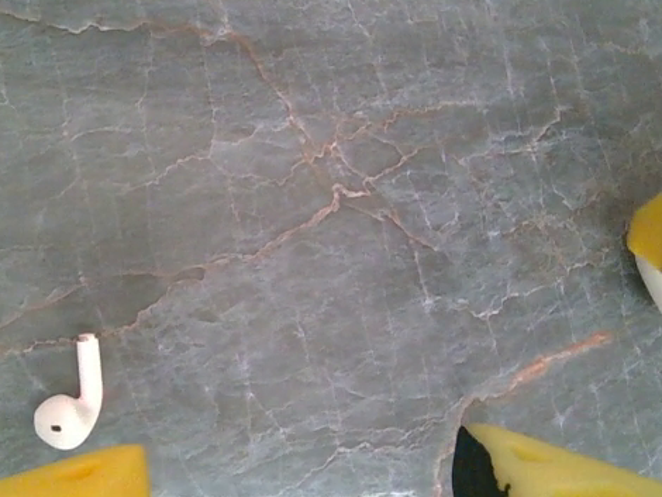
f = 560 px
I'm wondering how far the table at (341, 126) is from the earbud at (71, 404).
Roughly 12.6 centimeters
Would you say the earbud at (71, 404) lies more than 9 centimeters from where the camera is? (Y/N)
Y
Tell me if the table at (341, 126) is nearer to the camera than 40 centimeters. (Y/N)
Y
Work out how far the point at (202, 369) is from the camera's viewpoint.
Roughly 17.6 centimeters
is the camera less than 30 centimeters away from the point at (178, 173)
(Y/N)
Y
